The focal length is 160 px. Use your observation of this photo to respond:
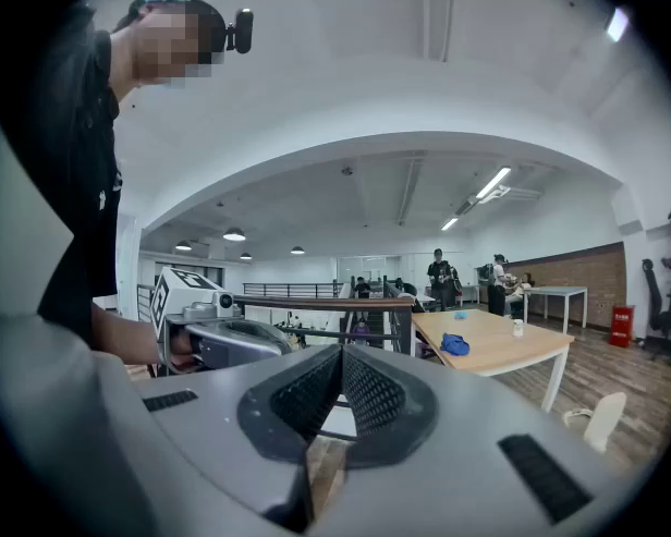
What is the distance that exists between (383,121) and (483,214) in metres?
5.697

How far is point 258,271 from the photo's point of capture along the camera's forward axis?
660.8 cm

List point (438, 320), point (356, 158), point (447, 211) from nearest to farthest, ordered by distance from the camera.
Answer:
1. point (438, 320)
2. point (356, 158)
3. point (447, 211)

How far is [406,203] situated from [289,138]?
4.183 m

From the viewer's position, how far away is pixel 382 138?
1.007 metres

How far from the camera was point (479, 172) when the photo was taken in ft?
8.751

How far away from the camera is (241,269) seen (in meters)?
6.685

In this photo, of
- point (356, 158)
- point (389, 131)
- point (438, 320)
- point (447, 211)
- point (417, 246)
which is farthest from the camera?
point (417, 246)

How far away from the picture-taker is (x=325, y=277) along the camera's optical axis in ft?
20.580

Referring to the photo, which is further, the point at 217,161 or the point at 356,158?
the point at 356,158

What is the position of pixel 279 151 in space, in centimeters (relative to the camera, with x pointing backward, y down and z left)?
(-122.7, -101.9, 49.8)

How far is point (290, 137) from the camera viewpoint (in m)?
1.190

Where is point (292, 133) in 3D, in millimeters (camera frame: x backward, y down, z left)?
(-1181, -1184, 386)

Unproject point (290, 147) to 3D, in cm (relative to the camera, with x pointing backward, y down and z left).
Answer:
(-119.3, -102.9, 39.2)

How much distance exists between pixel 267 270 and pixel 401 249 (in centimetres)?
538.1

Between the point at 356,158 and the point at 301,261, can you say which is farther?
the point at 301,261

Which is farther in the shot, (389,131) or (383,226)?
(383,226)

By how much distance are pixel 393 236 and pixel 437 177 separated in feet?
9.518

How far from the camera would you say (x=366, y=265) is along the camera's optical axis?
620.7 cm

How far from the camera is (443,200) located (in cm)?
419.6

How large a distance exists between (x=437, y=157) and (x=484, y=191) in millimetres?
1256

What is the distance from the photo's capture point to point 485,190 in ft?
8.152

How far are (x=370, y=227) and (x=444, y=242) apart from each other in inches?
115.05
